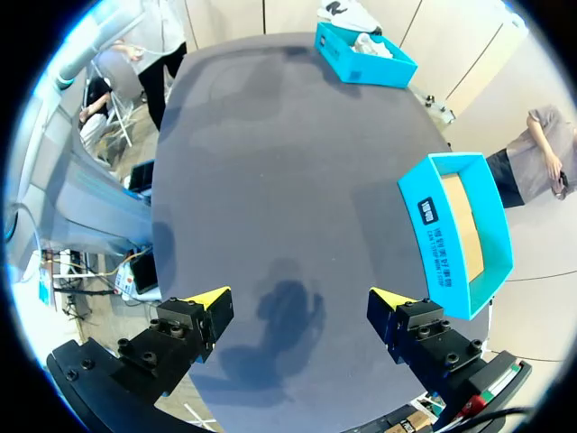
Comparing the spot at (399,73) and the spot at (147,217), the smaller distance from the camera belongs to the spot at (399,73).
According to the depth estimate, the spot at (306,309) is 364 millimeters from the camera.
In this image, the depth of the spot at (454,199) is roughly 450 millimeters.
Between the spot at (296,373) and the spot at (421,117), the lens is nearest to the spot at (296,373).
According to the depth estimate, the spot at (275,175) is 426 millimeters from the camera.
